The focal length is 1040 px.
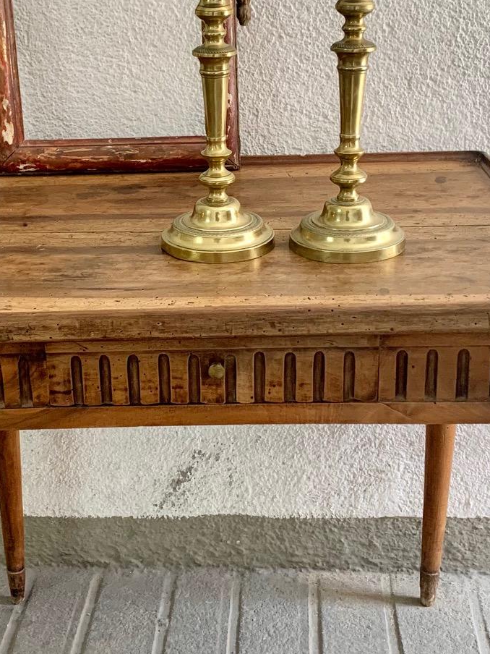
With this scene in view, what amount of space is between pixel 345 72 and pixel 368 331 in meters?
0.35

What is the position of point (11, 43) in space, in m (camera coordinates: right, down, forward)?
(-0.37, -0.45, 1.61)

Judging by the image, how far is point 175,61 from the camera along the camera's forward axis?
67.2 inches

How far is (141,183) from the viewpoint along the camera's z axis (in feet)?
5.28

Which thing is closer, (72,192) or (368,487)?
(72,192)

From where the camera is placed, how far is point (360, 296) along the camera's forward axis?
1.18 meters

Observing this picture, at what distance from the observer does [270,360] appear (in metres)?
1.22

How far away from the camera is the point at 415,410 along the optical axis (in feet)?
4.07

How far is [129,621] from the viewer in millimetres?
1899

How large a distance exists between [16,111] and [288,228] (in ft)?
1.72

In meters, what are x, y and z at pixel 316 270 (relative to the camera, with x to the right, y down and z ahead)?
(0.09, -0.07, 1.27)

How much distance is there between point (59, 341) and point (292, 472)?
0.88 meters

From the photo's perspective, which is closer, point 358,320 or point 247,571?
point 358,320

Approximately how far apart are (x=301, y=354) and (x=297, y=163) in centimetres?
56

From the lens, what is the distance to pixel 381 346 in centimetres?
120

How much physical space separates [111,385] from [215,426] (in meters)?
0.70

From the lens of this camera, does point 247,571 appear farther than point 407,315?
Yes

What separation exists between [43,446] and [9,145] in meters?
0.62

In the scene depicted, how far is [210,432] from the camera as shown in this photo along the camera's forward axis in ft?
6.39

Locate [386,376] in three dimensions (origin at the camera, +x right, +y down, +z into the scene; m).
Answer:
(0.16, 0.06, 1.22)

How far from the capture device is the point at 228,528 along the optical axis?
202cm

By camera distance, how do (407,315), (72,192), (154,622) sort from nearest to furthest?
(407,315) → (72,192) → (154,622)

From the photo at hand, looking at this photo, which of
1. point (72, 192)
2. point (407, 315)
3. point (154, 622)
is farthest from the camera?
point (154, 622)
